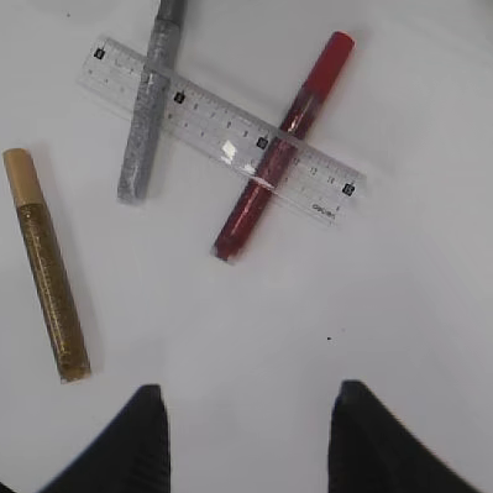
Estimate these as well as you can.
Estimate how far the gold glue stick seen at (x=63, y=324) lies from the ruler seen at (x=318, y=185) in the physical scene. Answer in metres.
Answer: ~0.152 metres
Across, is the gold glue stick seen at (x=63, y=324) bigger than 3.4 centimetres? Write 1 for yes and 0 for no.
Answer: 0
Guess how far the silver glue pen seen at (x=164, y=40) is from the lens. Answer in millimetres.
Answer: Around 320 millimetres.
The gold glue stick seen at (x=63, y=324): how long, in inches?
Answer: Looks like 5.1 inches.
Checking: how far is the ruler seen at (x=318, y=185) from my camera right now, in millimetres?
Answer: It's roughly 304 millimetres from the lens.
